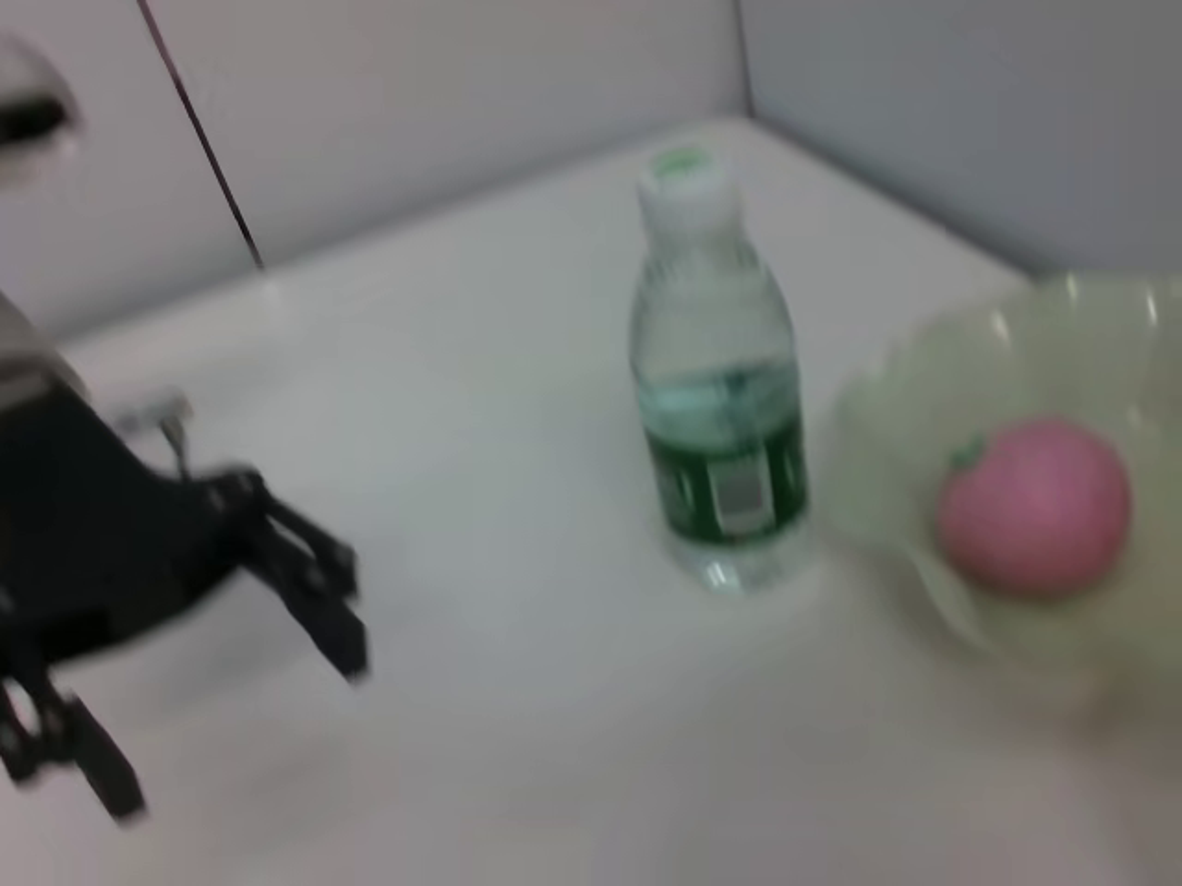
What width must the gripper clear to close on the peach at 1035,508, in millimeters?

66mm

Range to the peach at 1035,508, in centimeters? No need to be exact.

38cm

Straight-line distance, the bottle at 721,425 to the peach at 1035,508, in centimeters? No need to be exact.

11cm

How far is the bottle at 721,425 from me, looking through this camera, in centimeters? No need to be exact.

39cm

